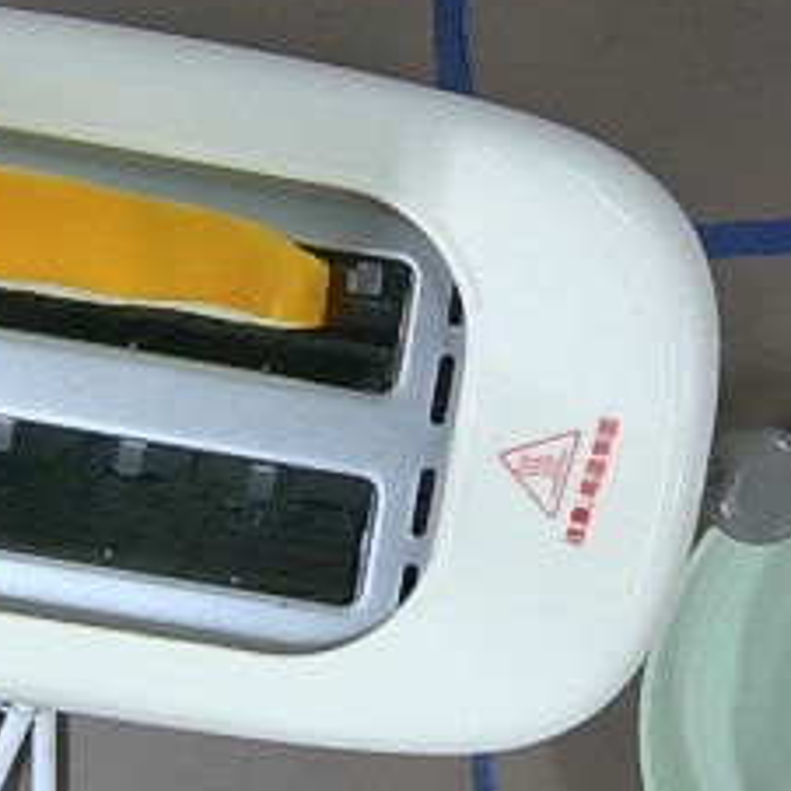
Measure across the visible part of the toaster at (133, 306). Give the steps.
Physical size ~ 12.8 cm
Edges: (67, 707), (178, 41)
Size in pixels = sqrt((178 - 67)**2 + (707 - 41)**2) = 675 px
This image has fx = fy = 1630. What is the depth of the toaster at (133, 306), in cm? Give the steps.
Distance from the camera = focal length * physical size / size in pixels = 1630 * 12.8 / 675 = 30.9 cm
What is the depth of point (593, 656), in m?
0.311
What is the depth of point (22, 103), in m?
0.296
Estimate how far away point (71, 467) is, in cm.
34.6
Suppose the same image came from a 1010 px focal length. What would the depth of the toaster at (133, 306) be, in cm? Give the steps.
Distance from the camera = focal length * physical size / size in pixels = 1010 * 12.8 / 675 = 19.2 cm
